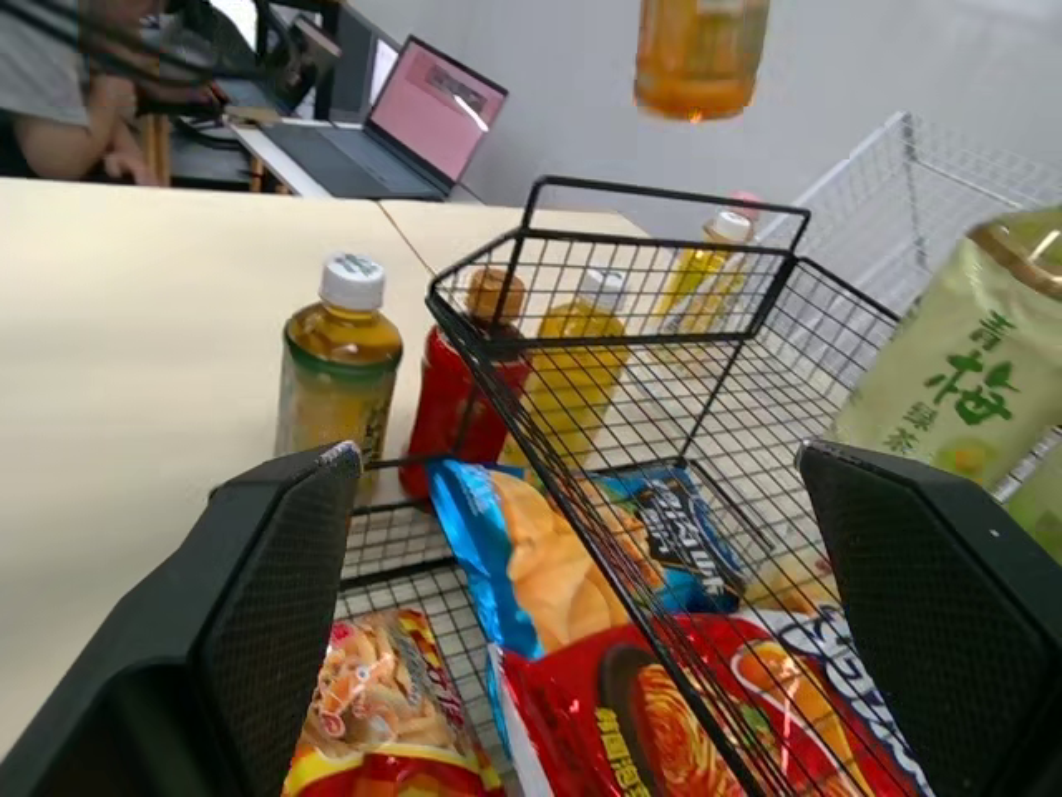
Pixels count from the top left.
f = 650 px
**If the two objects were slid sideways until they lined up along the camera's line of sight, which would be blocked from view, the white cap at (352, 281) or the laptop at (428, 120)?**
the laptop

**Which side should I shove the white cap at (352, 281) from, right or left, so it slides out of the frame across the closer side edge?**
right

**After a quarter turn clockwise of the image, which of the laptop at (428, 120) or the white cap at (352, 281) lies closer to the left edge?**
the white cap

